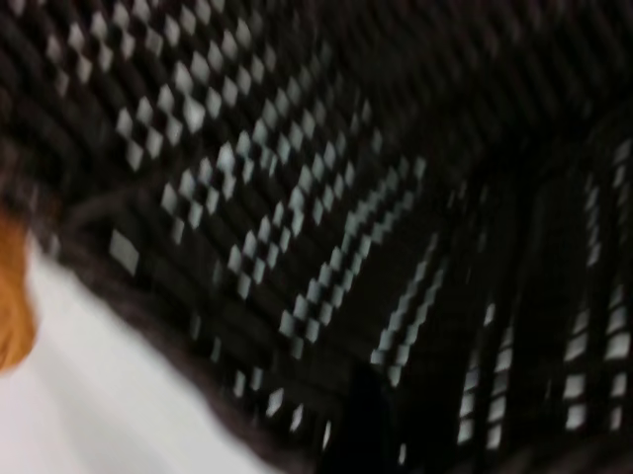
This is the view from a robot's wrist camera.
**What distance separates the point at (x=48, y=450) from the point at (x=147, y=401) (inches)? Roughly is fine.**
2

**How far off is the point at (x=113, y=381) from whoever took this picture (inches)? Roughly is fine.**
13

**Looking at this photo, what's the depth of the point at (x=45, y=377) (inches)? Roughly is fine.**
13

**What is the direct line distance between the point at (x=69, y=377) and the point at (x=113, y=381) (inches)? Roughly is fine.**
1

